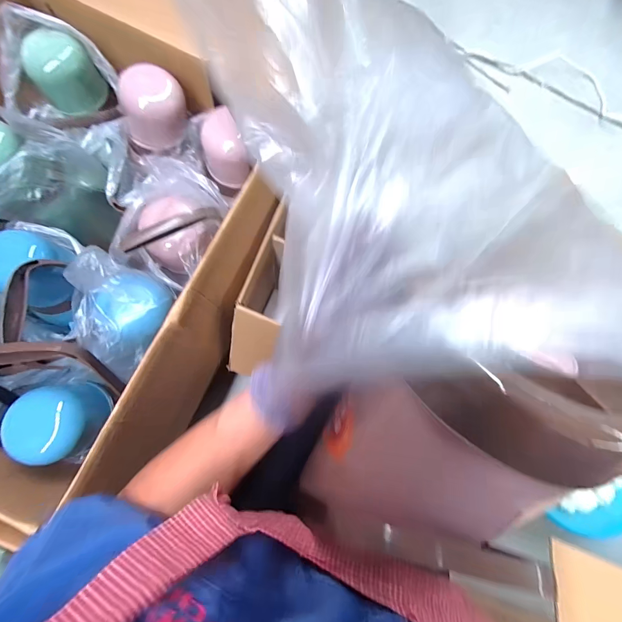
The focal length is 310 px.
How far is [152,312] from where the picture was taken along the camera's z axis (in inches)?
17.25

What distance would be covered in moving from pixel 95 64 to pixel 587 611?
110.5cm

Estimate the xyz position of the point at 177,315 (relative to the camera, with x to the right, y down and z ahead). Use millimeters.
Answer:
(-177, 6, 413)

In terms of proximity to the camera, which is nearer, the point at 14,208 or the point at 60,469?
the point at 60,469

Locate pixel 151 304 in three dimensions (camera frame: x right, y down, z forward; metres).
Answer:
(-0.224, -0.009, 0.437)

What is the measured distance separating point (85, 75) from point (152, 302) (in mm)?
436

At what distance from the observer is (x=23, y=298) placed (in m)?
0.420

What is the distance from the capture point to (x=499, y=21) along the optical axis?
3.961 ft

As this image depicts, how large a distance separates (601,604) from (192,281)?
26.77 inches

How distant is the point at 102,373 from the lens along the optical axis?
42.9 centimetres

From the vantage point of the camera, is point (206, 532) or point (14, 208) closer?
point (206, 532)

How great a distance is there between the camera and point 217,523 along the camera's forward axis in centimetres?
19.7

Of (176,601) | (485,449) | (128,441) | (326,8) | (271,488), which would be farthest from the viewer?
(128,441)

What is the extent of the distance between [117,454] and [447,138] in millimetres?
504

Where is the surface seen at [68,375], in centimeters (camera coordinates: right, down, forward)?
(-40.6, 10.7, 52.3)

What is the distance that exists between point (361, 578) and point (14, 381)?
1.734 feet

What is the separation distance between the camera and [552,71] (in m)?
1.205

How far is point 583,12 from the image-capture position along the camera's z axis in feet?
4.034

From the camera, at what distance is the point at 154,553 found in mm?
172

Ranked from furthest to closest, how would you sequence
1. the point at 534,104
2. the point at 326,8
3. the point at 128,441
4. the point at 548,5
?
1. the point at 548,5
2. the point at 534,104
3. the point at 128,441
4. the point at 326,8

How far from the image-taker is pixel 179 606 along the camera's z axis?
17.5 centimetres

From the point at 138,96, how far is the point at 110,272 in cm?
29.1
